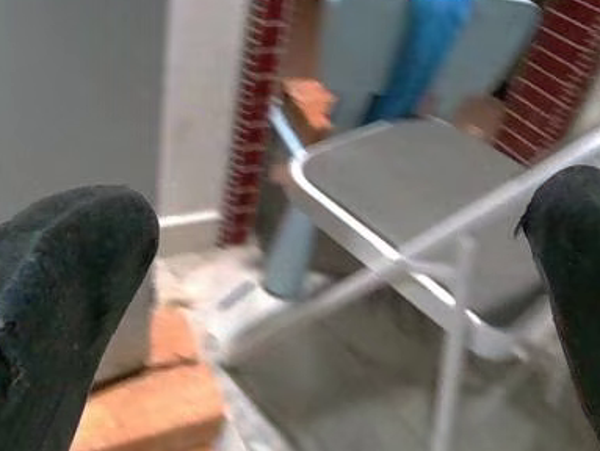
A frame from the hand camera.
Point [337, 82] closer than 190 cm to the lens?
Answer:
Yes
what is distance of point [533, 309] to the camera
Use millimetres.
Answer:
Around 769 mm
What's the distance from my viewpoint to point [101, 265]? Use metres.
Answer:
Around 0.09 m
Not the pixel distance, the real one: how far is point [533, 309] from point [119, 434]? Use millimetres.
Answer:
Around 515 mm
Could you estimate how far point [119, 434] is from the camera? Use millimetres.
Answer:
Around 768 mm
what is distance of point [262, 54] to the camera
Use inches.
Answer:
Around 42 in
